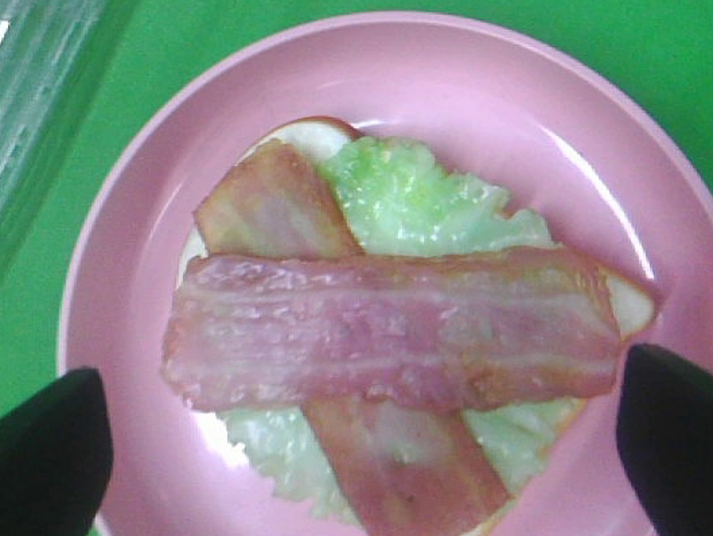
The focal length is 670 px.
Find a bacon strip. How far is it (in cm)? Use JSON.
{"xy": [483, 329], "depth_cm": 19.1}
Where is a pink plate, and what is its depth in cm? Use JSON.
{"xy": [510, 112], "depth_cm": 20.8}
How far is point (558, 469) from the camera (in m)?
0.21
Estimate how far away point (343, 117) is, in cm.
22.5
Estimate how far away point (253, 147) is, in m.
0.22
